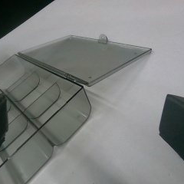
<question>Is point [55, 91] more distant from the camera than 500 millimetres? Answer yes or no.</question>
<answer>No.</answer>
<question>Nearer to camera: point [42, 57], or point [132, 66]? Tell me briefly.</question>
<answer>Pretty sure it's point [132, 66].</answer>
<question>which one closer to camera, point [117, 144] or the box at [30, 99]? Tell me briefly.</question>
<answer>It's point [117, 144].</answer>
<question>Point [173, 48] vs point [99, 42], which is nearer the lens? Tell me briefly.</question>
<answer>Closer: point [173, 48]</answer>
